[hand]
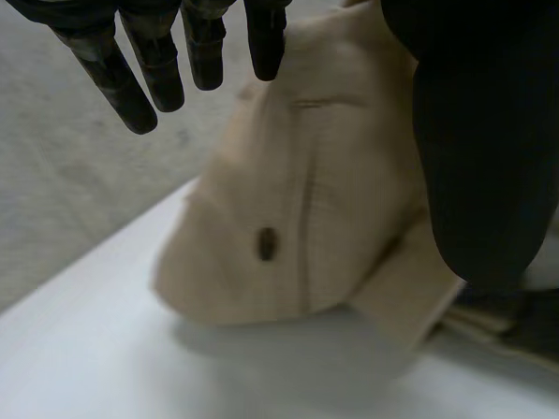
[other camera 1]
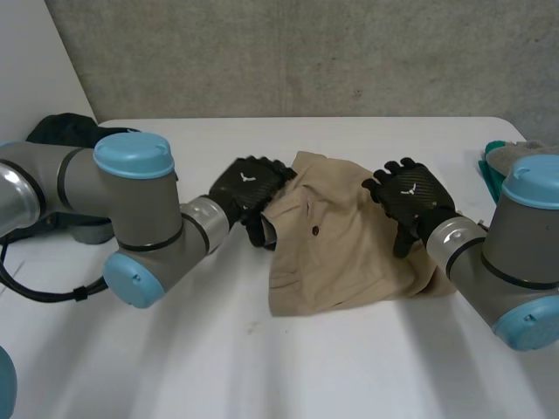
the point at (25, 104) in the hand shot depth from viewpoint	501 millimetres.
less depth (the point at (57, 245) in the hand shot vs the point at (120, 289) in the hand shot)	The point at (120, 289) in the hand shot.
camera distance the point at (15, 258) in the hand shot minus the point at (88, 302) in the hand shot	149 millimetres.
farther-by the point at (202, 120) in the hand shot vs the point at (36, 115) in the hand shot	182 millimetres.
